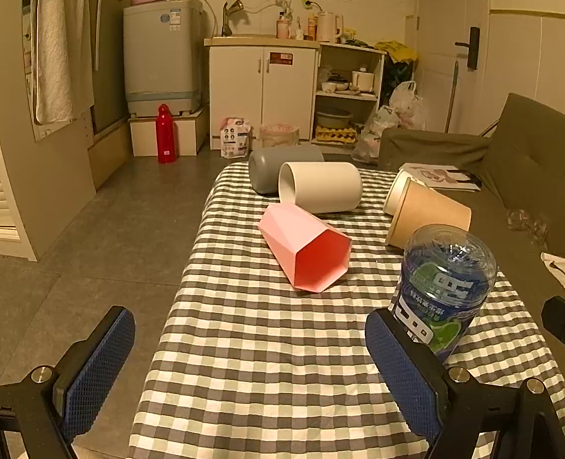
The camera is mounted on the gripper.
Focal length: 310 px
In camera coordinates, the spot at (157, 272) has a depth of 101.1 cm.
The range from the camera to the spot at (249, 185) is 47.8 cm.
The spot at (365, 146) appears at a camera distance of 201.0 cm.
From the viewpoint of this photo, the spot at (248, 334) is 24.0 cm away.
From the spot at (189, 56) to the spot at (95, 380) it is 196.7 cm.
